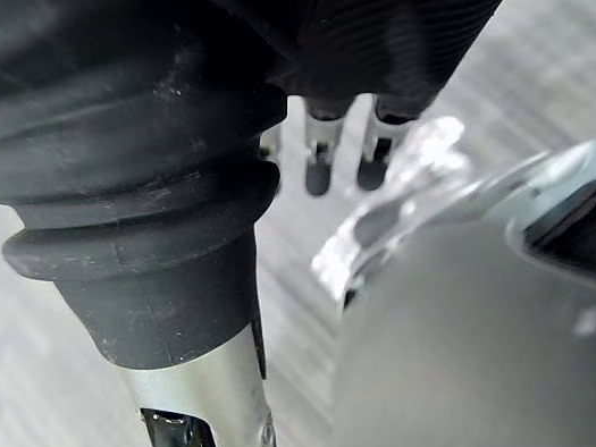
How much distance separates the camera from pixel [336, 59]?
87mm
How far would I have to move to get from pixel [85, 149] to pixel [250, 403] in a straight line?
79mm
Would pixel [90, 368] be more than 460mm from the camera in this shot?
Yes
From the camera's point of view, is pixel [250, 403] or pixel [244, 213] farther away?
Pixel [250, 403]
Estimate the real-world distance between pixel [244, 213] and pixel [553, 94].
638mm
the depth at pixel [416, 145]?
564mm
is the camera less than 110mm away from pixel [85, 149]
Yes
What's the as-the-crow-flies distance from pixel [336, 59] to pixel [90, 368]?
887mm
